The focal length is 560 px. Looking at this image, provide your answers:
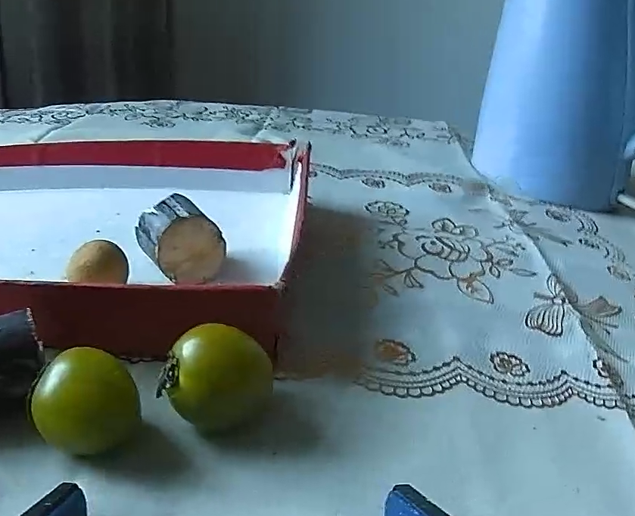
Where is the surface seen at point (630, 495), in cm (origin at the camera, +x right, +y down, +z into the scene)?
(11.6, 7.8, 16.8)

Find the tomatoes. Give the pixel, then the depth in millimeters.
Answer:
(86, 400), 154 millimeters

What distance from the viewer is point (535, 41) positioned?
439 millimetres

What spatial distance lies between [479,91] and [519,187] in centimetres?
73.0

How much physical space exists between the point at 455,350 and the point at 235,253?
125mm

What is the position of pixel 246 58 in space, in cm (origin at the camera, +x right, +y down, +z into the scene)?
(-15.2, -47.2, 127.0)

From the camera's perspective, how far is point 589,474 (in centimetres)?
17.8

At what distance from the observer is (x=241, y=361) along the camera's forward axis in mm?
174

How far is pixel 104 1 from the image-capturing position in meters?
1.153

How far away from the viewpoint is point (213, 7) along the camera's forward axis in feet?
4.092

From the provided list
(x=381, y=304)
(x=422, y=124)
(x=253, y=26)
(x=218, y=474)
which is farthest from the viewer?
(x=253, y=26)

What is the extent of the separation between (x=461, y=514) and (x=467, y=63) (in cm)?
110.0

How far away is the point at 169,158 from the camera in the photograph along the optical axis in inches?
14.42

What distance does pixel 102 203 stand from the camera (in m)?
0.346

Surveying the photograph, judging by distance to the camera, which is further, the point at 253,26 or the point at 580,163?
the point at 253,26

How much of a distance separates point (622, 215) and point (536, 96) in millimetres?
133

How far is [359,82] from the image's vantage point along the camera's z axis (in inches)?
47.41

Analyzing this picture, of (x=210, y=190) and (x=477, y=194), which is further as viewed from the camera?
(x=477, y=194)
